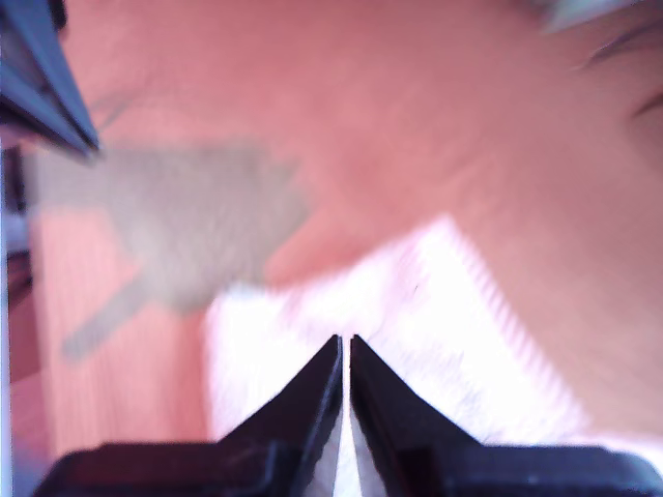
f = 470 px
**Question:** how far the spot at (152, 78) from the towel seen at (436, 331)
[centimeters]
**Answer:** Around 34.4 centimeters.

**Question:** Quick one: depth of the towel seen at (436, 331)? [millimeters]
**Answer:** 239 millimeters from the camera.

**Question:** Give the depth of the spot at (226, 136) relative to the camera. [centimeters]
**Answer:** I'd estimate 36.7 centimeters.

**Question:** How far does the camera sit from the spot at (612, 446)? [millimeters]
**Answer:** 211 millimeters.

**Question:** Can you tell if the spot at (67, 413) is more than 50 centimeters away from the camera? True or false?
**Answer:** false

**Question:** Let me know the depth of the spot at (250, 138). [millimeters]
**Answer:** The depth is 364 millimeters.

